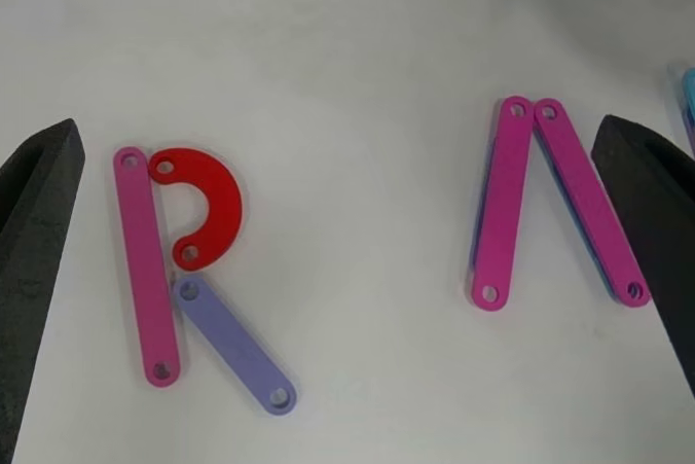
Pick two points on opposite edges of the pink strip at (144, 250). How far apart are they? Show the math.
Actual size ≈ 13.1 cm
Edge pixels: (129, 147), (164, 386)
Apparent size = sqrt((164 - 129)^2 + (386 - 147)^2) = 242 px
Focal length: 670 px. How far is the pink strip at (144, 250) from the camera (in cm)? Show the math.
Distance from the camera = focal length * actual size / apparent size = 670 * 13.1 / 242 = 36.3 cm
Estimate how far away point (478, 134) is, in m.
0.41
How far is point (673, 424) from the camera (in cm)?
35.7
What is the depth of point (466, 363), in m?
0.36
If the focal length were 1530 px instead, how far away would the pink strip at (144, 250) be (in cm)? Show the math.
Distance from the camera = focal length * actual size / apparent size = 1530 * 13.1 / 242 = 82.8 cm
